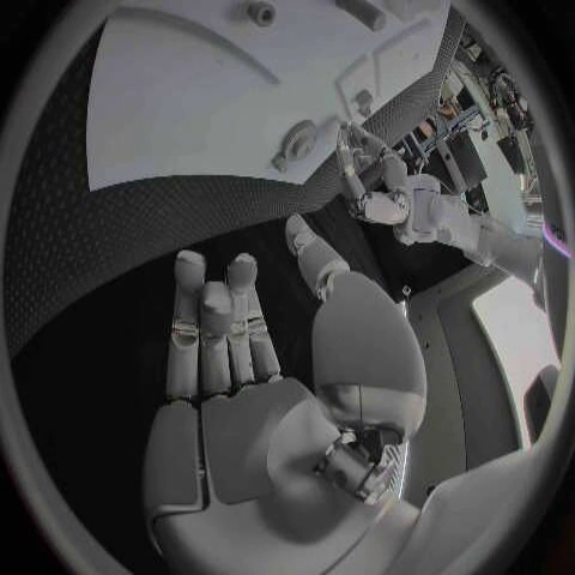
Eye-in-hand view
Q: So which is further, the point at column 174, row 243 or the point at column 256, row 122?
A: point at column 174, row 243
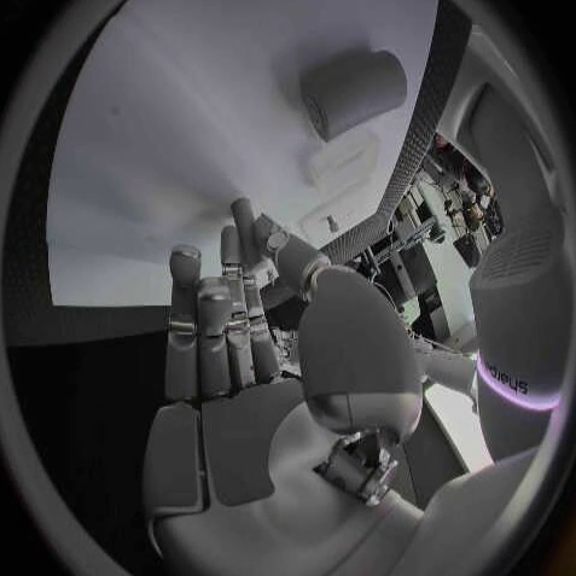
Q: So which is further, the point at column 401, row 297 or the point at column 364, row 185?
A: point at column 401, row 297
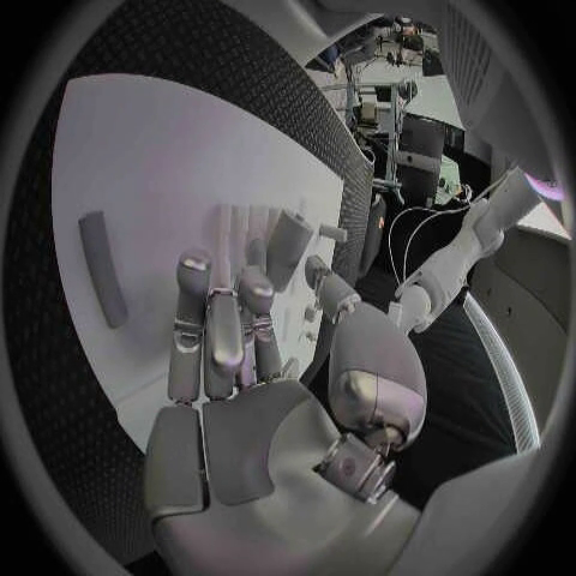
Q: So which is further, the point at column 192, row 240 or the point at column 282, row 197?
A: point at column 282, row 197
